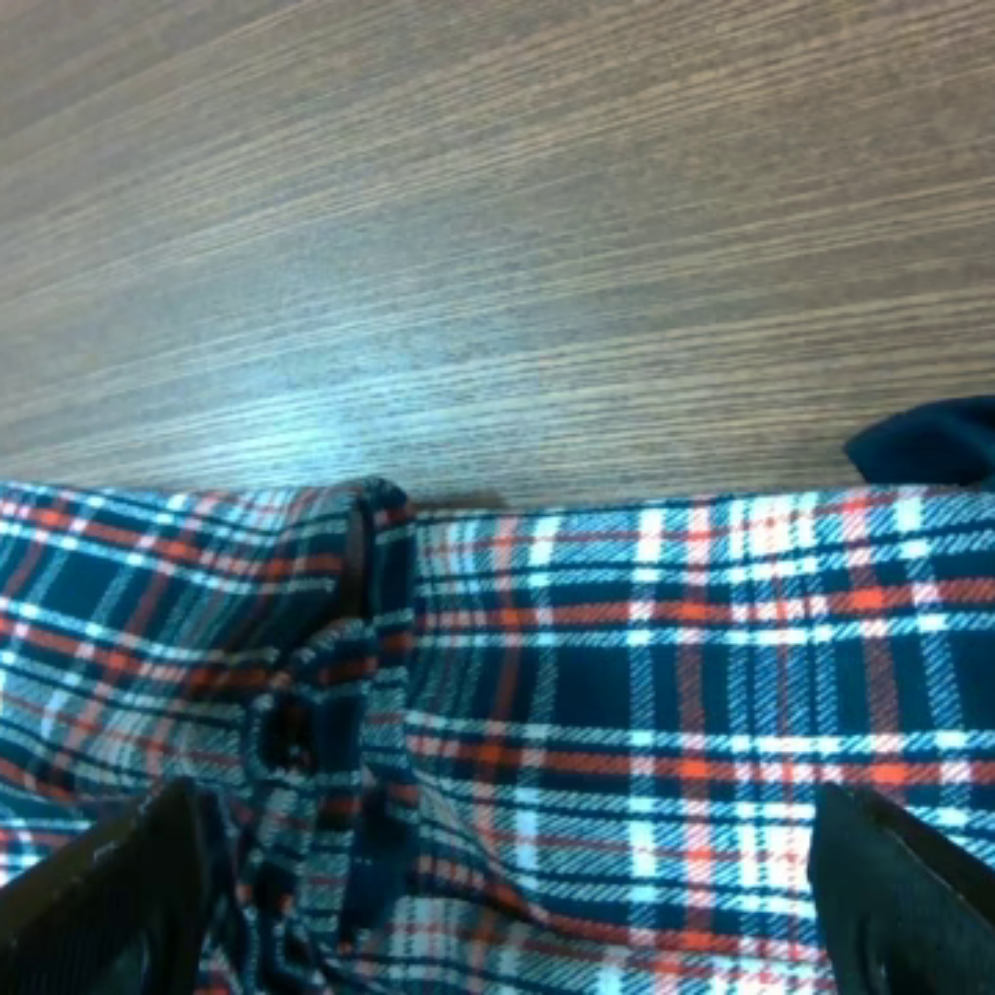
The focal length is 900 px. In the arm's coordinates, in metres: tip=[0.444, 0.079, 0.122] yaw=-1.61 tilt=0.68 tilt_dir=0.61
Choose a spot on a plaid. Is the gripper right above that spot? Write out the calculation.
Plaid: pixel (706, 664)
Going straight down, the gripper lands at: (761, 698)
Error right in the picture ~ -0.012 m
Error up in the picture ~ 0.007 m
Picture right, in the arm's axes = (cos(yaw), sin(yaw)) = (cos(-1.61), sin(-1.61)) = (-0.039, -0.999)
Picture up, in the arm's axes = (-sin(yaw), cos(yaw)) = (0.999, -0.039)
Move = error right * picture right + error up * picture up = -0.012 * (-0.039, -0.999) + 0.007 * (0.999, -0.039) = (0.007, 0.012) m
New position = tip + move = (0.444, 0.079) + (0.007, 0.012) = (0.451, 0.091) m
Distance to move = sqrt(0.007**2 + 0.012**2) = 0.014 m
Lined up (within 0.02 m)? 0.014 < 0.02, so yes
